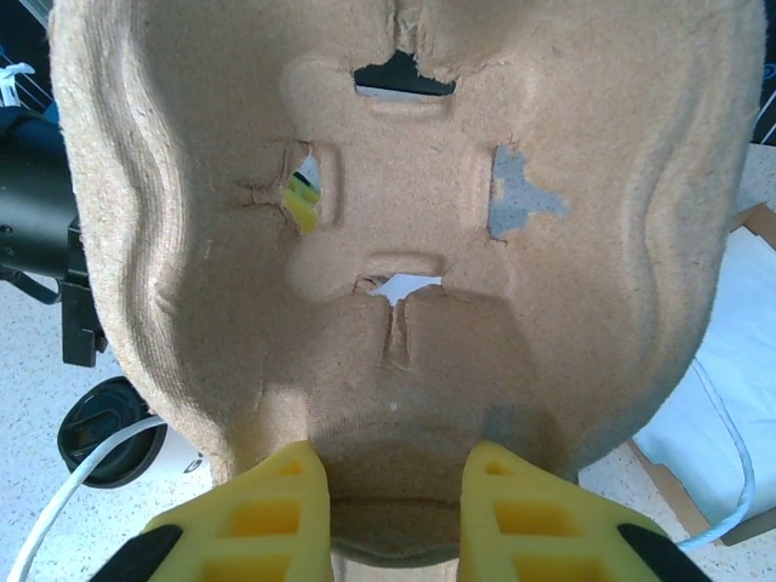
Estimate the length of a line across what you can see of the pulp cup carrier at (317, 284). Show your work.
Real size ~ 10.0 cm
Endpoints: (92, 284), (715, 284)
Apparent size = 715 - 92 = 623 px
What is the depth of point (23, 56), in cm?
71.6
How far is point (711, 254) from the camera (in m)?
0.074
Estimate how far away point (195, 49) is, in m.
0.069
